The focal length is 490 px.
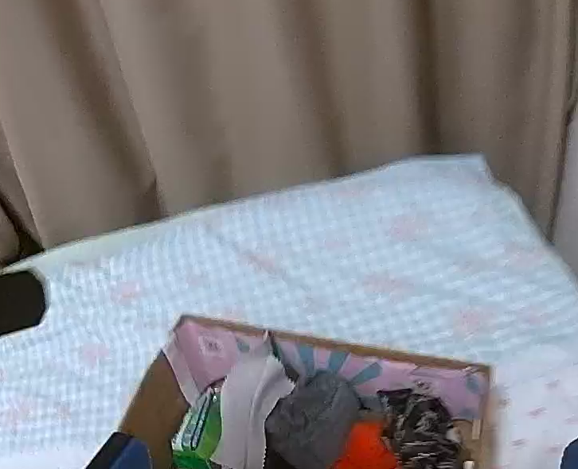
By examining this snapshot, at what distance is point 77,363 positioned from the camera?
1.980 ft

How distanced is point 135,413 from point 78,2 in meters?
0.612

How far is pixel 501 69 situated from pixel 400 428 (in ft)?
2.029

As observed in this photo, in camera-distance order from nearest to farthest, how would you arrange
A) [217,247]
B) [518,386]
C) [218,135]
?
[518,386]
[217,247]
[218,135]

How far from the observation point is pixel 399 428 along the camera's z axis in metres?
0.376

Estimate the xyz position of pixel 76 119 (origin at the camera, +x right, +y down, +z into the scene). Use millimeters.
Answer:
(-348, -194, 730)

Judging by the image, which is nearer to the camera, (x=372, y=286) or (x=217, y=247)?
(x=372, y=286)

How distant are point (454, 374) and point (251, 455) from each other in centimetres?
18.5

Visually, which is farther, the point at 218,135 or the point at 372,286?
the point at 218,135

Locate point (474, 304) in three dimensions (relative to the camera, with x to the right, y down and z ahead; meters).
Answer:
(0.214, 0.079, 0.534)

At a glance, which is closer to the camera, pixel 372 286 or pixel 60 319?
pixel 372 286

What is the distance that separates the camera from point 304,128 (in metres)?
0.768

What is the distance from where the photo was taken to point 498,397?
44.0cm

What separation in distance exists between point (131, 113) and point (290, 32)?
300 millimetres

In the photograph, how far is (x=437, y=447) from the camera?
346 millimetres

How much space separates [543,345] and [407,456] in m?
0.224

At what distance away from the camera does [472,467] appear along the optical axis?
0.311 metres

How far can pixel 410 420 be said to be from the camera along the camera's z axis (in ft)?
1.249

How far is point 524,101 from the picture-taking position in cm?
74.9

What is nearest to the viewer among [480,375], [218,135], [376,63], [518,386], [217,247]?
[480,375]

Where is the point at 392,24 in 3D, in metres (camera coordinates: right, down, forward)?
(0.145, -0.319, 0.673)

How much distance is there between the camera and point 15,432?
0.535 metres

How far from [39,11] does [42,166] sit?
10.09 inches
